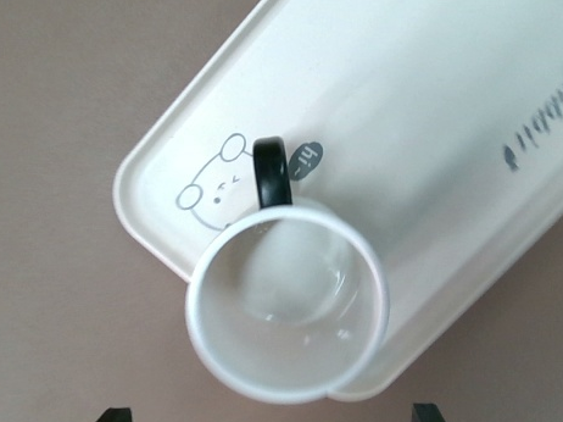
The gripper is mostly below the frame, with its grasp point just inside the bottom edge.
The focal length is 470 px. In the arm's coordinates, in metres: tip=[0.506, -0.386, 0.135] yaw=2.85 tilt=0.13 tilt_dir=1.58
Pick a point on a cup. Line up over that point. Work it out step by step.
Cup: at (286, 307)
Going straight down, the gripper lands at: (280, 285)
Error right in the image ~ 0.004 m
Error up in the image ~ -0.014 m
Image right, in the arm's axes = (cos(yaw), sin(yaw)) = (cos(2.85), sin(2.85)) = (-0.958, 0.287)
Image up, in the arm's axes = (-sin(yaw), cos(yaw)) = (-0.287, -0.958)
Move = error right * image right + error up * image up = 0.004 * (-0.958, 0.287) + (-0.014) * (-0.287, -0.958) = (0.000, 0.015) m
Goal = tip + move = (0.506, -0.386) + (0.000, 0.015) = (0.506, -0.371) m
Length of the move = sqrt(0.000**2 + 0.015**2) = 0.015 m
Lined up before the move (within 0.02 m)? 0.015 < 0.02, so yes
